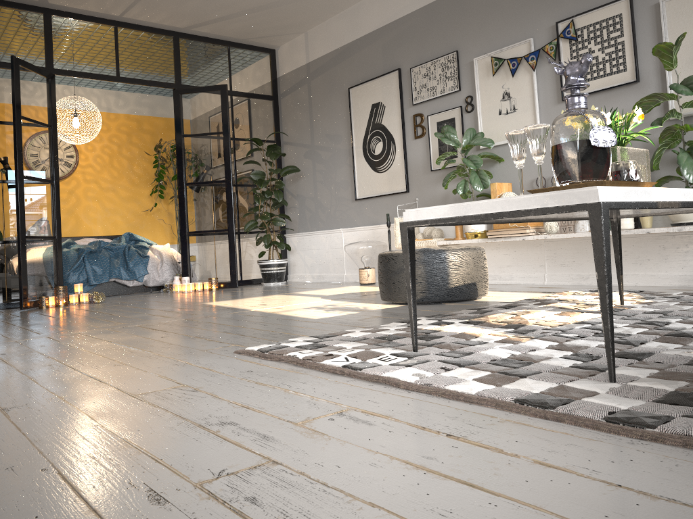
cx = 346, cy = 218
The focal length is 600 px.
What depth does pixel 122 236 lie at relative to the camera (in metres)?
7.36

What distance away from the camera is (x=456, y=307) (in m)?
3.47

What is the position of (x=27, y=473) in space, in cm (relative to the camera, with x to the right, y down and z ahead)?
(-61, 49, 114)

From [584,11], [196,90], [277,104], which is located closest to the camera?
[584,11]

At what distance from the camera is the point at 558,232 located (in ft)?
14.8

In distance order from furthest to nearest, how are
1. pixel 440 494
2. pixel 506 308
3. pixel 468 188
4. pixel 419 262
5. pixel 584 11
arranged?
pixel 468 188
pixel 584 11
pixel 419 262
pixel 506 308
pixel 440 494

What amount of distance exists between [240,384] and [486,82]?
157 inches

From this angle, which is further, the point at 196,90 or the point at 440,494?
the point at 196,90

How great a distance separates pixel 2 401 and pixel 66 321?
8.32 ft

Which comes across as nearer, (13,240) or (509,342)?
(509,342)

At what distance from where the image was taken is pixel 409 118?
5.86 m

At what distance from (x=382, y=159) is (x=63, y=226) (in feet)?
16.5

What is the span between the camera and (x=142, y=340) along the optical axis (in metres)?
2.91

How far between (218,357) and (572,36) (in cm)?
360

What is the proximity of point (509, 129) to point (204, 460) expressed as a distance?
427cm

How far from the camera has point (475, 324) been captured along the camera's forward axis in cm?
262

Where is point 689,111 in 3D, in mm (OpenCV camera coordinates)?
(2198, -686, 3840)

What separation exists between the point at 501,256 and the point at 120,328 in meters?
3.05

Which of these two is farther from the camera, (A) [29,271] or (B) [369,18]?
(B) [369,18]

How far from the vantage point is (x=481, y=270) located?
12.5ft

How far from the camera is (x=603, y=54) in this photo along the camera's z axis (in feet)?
14.0

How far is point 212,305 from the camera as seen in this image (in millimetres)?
4718

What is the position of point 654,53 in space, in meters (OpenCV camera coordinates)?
(1.90, -1.02, 3.71)
